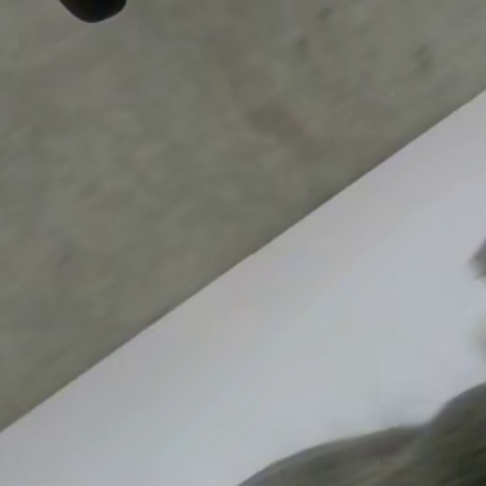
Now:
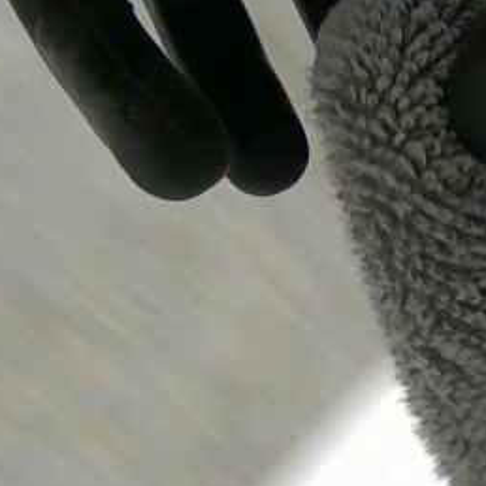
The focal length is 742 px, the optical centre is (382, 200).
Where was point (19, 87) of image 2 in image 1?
out of view
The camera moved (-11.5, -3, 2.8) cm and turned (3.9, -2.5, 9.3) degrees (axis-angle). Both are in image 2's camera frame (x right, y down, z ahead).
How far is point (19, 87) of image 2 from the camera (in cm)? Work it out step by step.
Match in image 1: out of view, so can't triangulate
Depth by eye ≈ 59.5 cm
